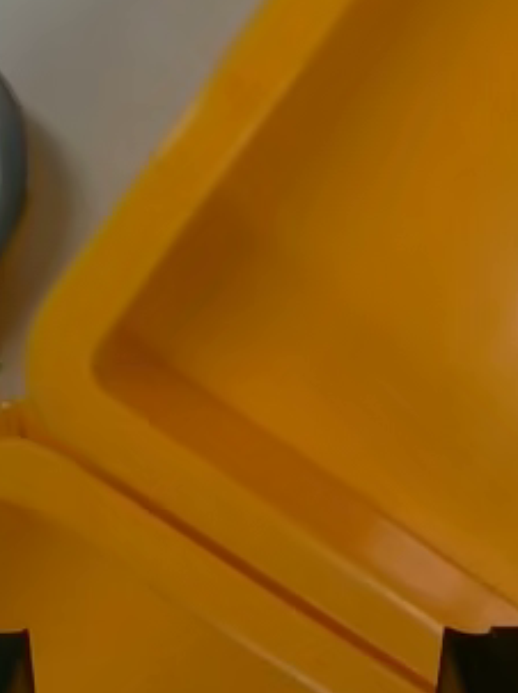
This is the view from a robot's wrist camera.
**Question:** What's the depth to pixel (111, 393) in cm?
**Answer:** Pixel (111, 393) sits 22 cm from the camera.

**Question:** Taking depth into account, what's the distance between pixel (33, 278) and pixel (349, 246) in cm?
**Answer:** The straight-line distance between pixel (33, 278) and pixel (349, 246) is 10 cm.

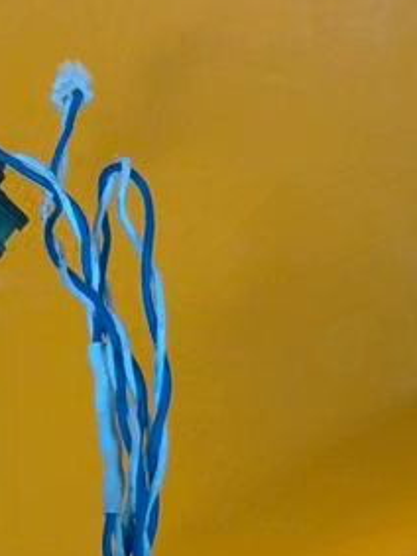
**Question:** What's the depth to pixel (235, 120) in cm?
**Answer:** Pixel (235, 120) sits 17 cm from the camera.

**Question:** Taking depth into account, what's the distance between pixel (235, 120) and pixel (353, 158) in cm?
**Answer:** The straight-line distance between pixel (235, 120) and pixel (353, 158) is 3 cm.

